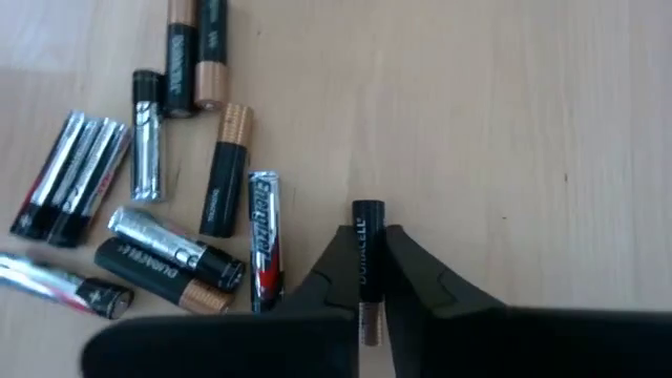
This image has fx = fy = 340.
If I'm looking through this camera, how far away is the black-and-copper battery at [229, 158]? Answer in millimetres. 97mm
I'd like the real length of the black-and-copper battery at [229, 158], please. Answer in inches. 1.5in
